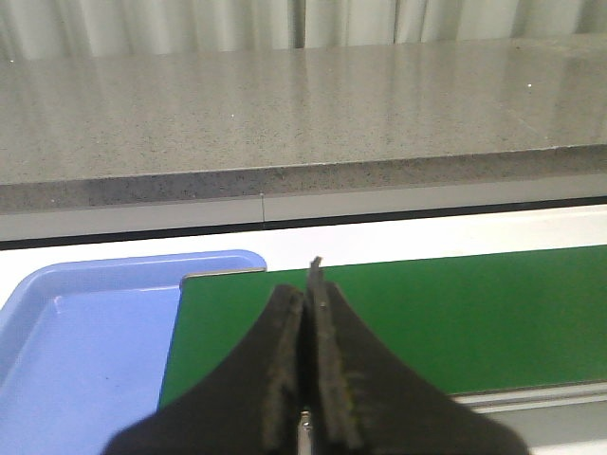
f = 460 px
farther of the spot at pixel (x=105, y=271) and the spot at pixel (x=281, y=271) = the spot at pixel (x=105, y=271)
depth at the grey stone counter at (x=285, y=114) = 28.9 inches
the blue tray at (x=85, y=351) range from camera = 17.7 inches
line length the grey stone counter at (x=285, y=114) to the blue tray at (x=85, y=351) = 17.3 inches
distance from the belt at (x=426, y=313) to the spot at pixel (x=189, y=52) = 36.9 inches
